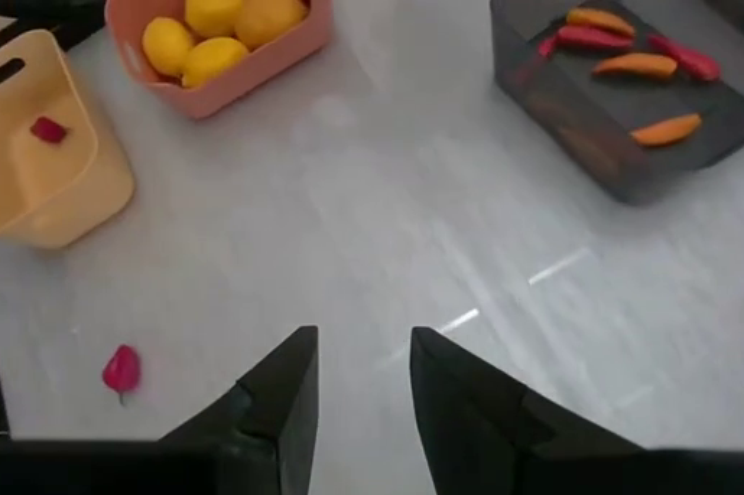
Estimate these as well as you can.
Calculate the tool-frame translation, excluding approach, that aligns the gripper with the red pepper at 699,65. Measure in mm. Shift 275 mm to the right and 72 mm up.
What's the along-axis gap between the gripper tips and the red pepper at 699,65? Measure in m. 0.287 m from the fingertips.
